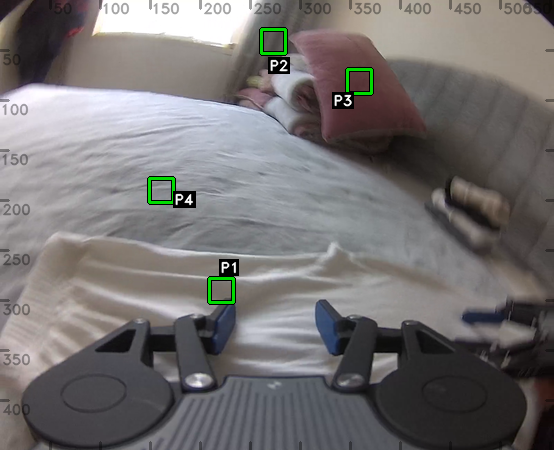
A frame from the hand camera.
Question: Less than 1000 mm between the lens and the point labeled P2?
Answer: No

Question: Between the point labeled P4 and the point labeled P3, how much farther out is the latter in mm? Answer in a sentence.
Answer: The distance from the camera to the point labeled P3 exceeds that to the point labeled P4 by 490 mm.

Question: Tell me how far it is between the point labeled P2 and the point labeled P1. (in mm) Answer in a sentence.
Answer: Between the point labeled P2 and the point labeled P1, the distance is 2477 mm.

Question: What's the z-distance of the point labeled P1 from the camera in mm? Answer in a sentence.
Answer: The depth of the point labeled P1 is 168 mm.

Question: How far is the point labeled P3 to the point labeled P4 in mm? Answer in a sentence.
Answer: Measured in 3D, the distance from the point labeled P3 to the point labeled P4 is 838 mm.

